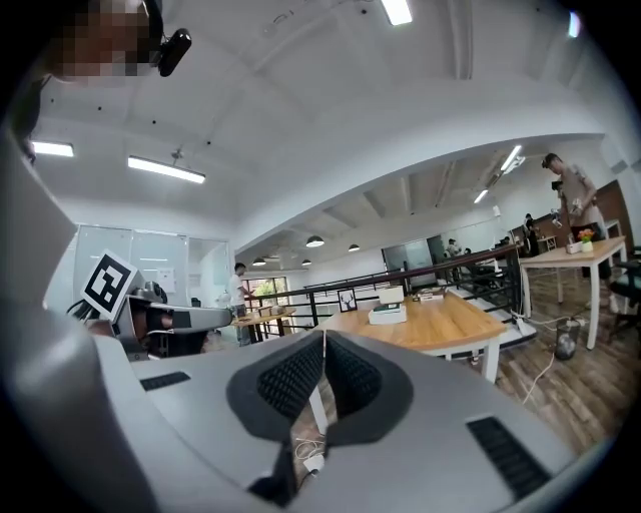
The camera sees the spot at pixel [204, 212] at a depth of 292 cm.
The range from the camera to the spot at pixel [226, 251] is 324 cm.
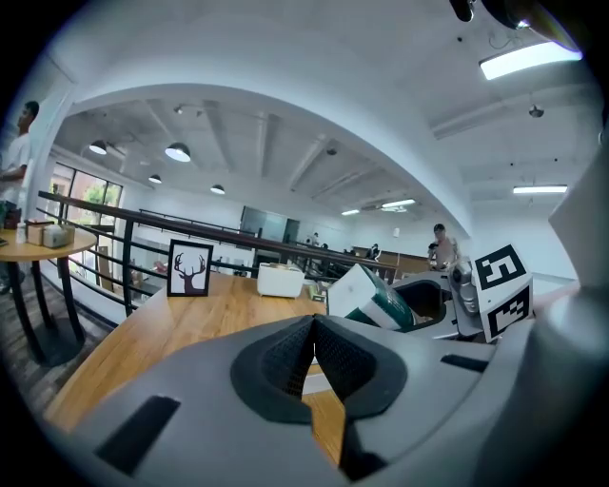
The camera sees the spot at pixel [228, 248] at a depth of 525 cm.
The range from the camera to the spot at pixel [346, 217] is 620 cm.
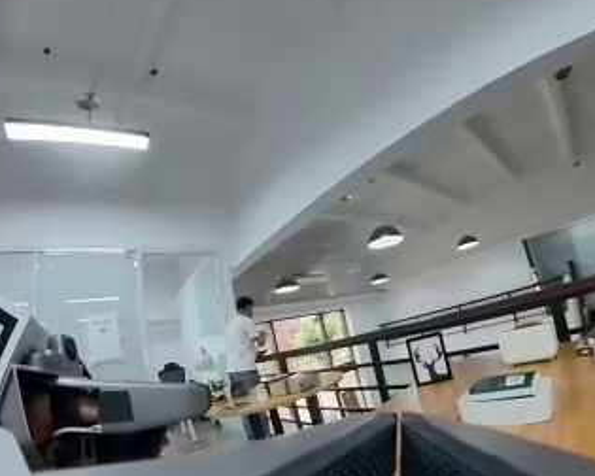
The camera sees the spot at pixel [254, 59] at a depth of 280 cm.
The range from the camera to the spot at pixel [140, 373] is 284 cm.
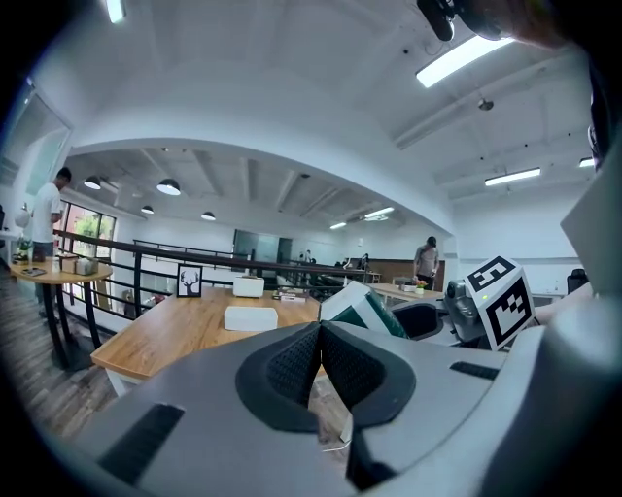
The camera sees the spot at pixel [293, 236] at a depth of 594 cm.
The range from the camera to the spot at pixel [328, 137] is 175 cm.
